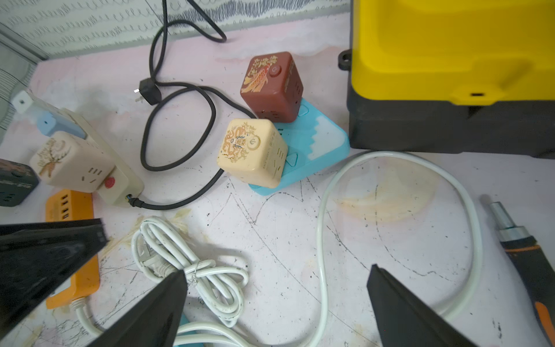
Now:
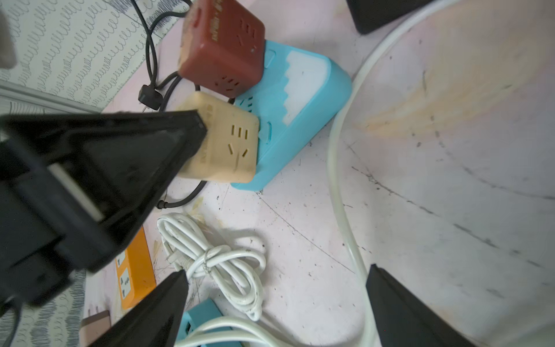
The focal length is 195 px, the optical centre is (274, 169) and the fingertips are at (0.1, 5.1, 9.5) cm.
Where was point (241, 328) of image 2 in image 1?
[215, 332]
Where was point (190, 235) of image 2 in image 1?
[179, 244]
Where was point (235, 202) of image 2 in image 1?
[226, 224]
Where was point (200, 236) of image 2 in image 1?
[185, 246]
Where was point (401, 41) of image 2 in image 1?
[369, 161]
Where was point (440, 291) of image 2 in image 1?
[361, 314]
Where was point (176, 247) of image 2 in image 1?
[156, 252]
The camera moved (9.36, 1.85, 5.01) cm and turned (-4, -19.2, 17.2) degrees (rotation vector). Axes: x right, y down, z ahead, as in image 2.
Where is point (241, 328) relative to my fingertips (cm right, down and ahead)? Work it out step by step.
In image 1: (215, 332)
Lens distortion: small
Corrected for the turn = (215, 332) rotated by (4, 19.2, -17.2) degrees = (328, 310)
Shift in x = 328 − 241 = 87 px
Pixels from centre = 328 − 274 = 54 px
Depth = (focal length × move right − pixels from centre × move ahead) / shift = (195 × 9.36 − 54 × 5.01) / 87 = (1825.2 − 270.54) / 87 = 1554.66 / 87 = 17.9 cm
Right of the camera ≈ -3.1 cm
Down from the camera ≈ 13.7 cm
From the fingertips = (right, down, depth) − fingertips = (-3.1, 13.7, 17.9) − (0.1, 5.1, 9.5) = (-3.2, 8.6, 8.4) cm
Would closing now pinch that exact spot? no
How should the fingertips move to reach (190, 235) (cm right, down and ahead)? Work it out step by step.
In image 1: (179, 244)
Lens distortion: small
Corrected for the turn = (179, 244) rotated by (4, 19.2, -17.2) degrees = (272, 237)
Shift in x = 272 − 190 = 82 px
Pixels from centre = 272 − 274 = -2 px
Depth = (focal length × move right − pixels from centre × move ahead) / shift = (195 × 9.36 − (-2) × 5.01) / 82 = (1825.2 − (-10.02)) / 82 = 1835.22 / 82 = 22.4 cm
Right of the camera ≈ -9.7 cm
Down from the camera ≈ 7.0 cm
From the fingertips = (right, down, depth) − fingertips = (-9.7, 7.0, 22.4) − (0.1, 5.1, 9.5) = (-9.8, 1.9, 12.9) cm
Would closing now pinch that exact spot? no
